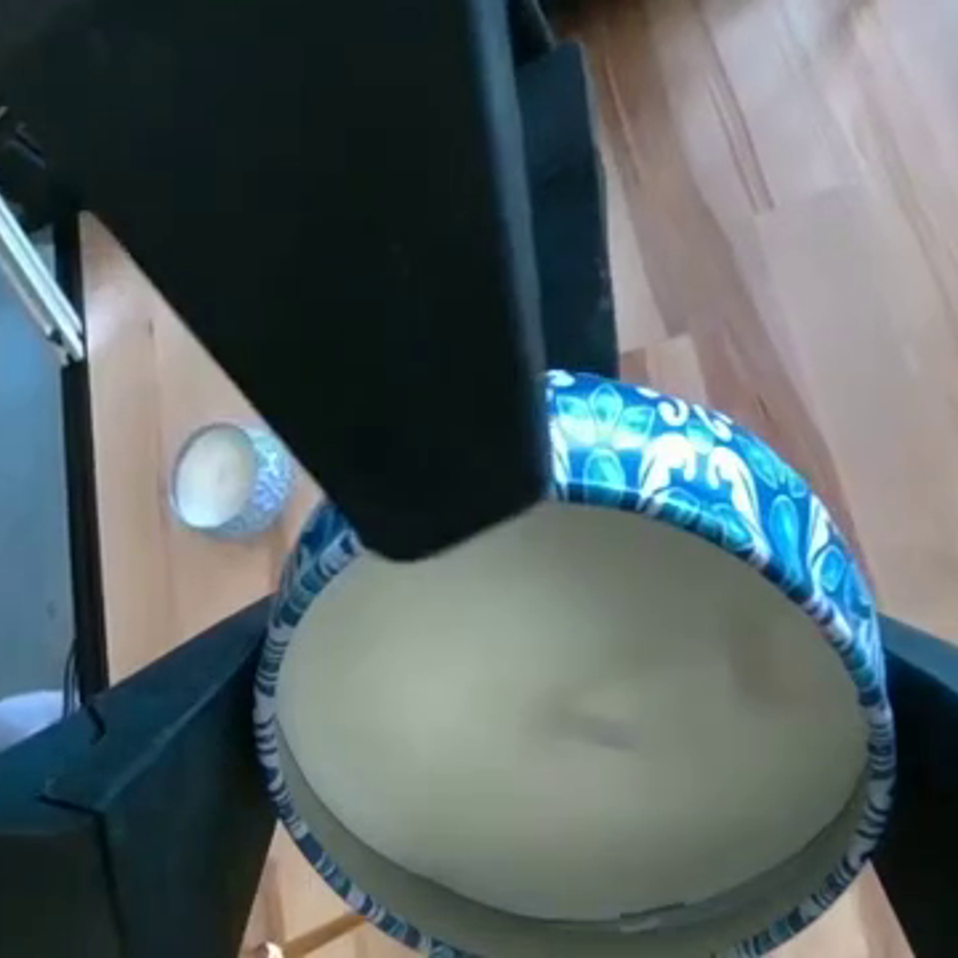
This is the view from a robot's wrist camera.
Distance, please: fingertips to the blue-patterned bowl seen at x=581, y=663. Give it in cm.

The gap from the gripper tips to the blue-patterned bowl seen at x=581, y=663 is around 0.8 cm.

